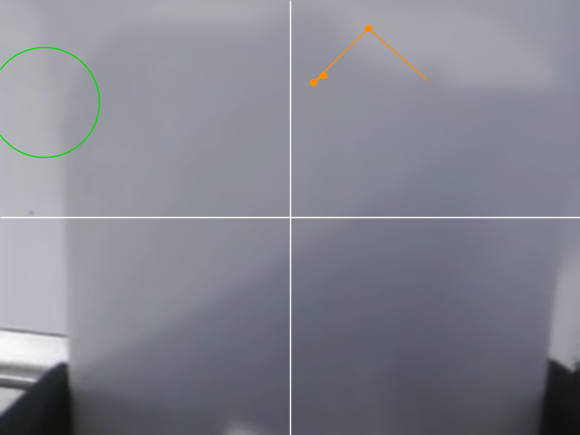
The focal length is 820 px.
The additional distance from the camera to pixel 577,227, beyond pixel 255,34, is twelve centimetres.
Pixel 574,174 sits twenty-two centimetres from the camera.
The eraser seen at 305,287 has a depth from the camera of ten centimetres.
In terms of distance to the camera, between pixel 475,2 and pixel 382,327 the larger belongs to pixel 475,2.
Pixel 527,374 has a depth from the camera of eleven centimetres.
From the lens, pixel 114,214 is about ten centimetres away.
